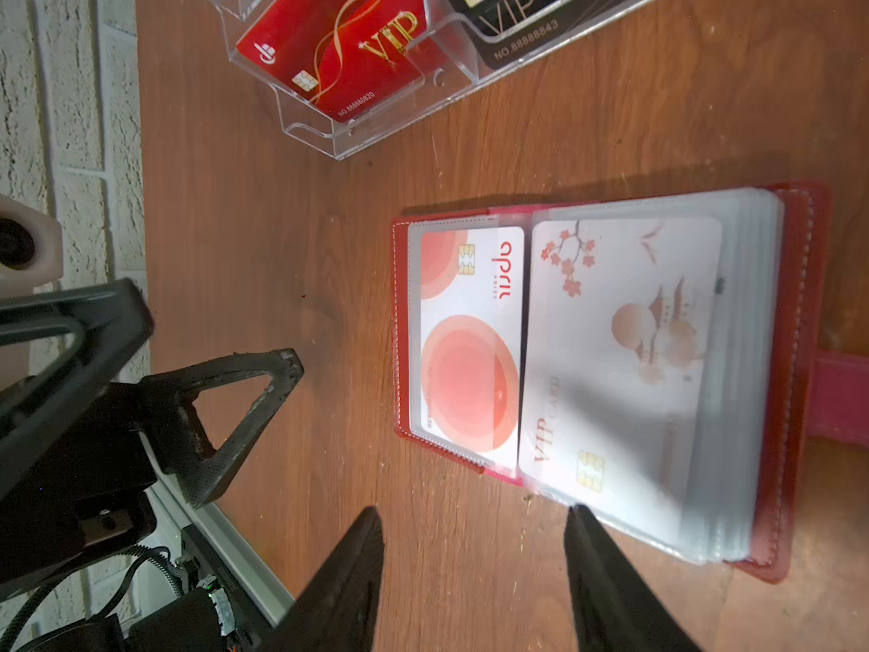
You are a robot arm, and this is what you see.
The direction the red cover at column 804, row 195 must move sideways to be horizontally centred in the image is left.
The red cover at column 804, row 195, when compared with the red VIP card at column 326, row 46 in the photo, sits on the right.
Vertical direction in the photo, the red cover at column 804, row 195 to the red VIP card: up.
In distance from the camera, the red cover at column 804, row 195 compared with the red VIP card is closer.
